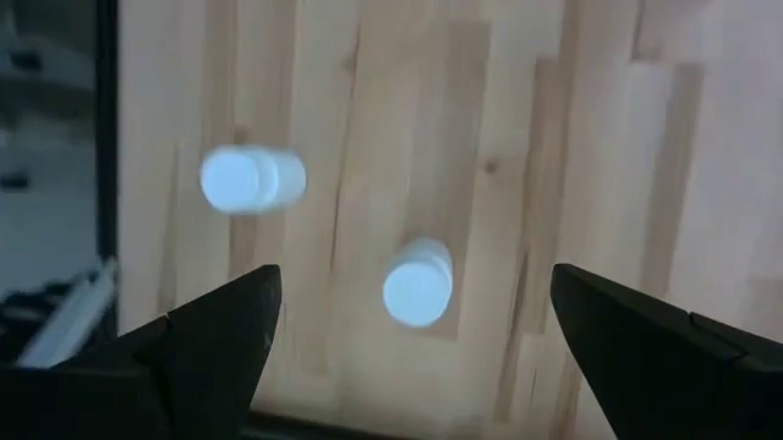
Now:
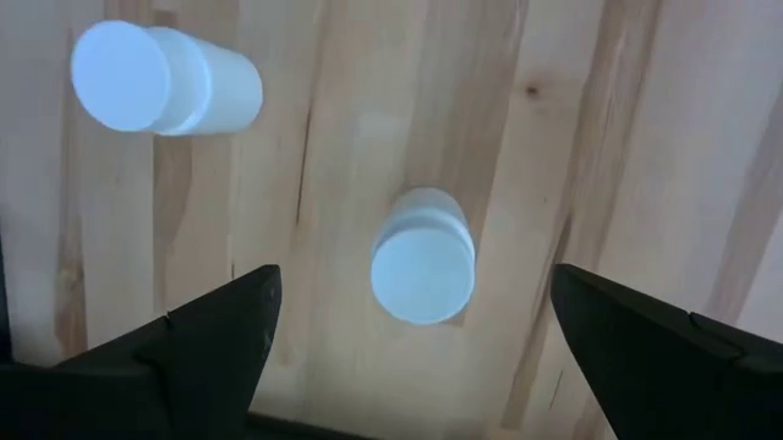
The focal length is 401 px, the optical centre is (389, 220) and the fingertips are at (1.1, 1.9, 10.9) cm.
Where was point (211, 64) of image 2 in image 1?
[278, 165]
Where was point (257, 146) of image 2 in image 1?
[302, 216]
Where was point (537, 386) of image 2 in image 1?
[518, 386]
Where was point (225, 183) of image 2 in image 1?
[280, 243]
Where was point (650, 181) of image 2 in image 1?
[580, 225]
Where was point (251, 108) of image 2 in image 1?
[298, 190]
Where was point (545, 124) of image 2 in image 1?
[501, 189]
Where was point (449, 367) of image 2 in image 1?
[449, 373]
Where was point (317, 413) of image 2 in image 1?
[349, 417]
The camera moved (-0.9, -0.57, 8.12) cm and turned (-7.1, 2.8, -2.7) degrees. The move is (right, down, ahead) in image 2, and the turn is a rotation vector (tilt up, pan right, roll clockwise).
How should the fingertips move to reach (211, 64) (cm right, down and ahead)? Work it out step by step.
Match in image 1: (278, 165)
Lens distortion: small
Corrected for the turn = (278, 165) rotated by (7.1, -2.8, 2.7) degrees = (257, 106)
Parallax in x = 257 − 211 = 46 px
Pixels from centre = 257 − 389 = -132 px
Depth = (focal length × move right − pixels from centre × move ahead) / parallax = (401 × (-0.9) − (-132) × 8.12) / 46 = (-360.9 − (-1071.84)) / 46 = 710.94 / 46 = 15.5 cm
Right of the camera ≈ -7.0 cm
Down from the camera ≈ -6.1 cm
Offset = (right, down, depth) − fingertips = (-7.0, -6.1, 15.5) − (1.1, 1.9, 10.9) = (-8.1, -8.0, 4.6) cm
Between the fingers? no
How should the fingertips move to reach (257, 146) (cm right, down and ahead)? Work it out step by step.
Match in image 1: (302, 216)
Lens distortion: small
Corrected for the turn = (302, 216) rotated by (7.1, -2.8, 2.7) degrees = (282, 161)
Parallax in x = 282 − 257 = 25 px
Pixels from centre = 282 − 389 = -107 px
Depth = (focal length × move right − pixels from centre × move ahead) / parallax = (401 × (-0.9) − (-107) × 8.12) / 25 = (-360.9 − (-868.84)) / 25 = 507.94 / 25 = 20.3 cm
Right of the camera = (x − centre x) × depth / focal length = (257 − 389) × 20.3 / 401 = -6.7 cm
Down from the camera = (y − centre y) × depth / focal length = (146 − 220) × 20.3 / 401 = -3.7 cm
Offset = (right, down, depth) − fingertips = (-6.7, -3.7, 20.3) − (1.1, 1.9, 10.9) = (-7.8, -5.6, 9.4) cm
Between the fingers? no
